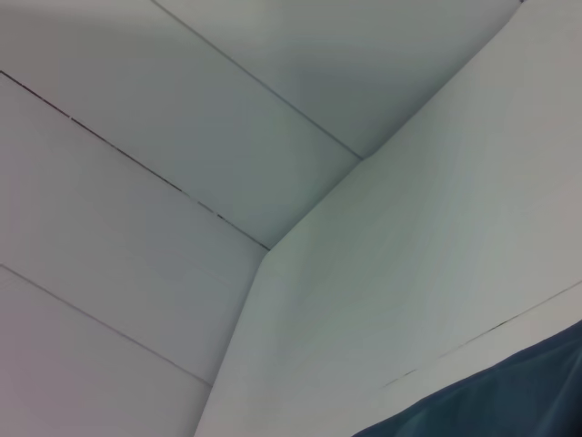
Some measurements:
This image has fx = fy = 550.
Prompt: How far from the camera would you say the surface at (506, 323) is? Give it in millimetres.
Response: 451

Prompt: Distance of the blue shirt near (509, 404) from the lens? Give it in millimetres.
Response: 394

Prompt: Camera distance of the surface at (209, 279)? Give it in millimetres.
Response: 1200

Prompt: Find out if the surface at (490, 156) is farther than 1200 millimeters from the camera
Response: No

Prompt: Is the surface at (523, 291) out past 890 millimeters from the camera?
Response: No

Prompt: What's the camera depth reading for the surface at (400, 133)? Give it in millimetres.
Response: 994

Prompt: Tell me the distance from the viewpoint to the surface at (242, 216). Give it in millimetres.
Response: 1259

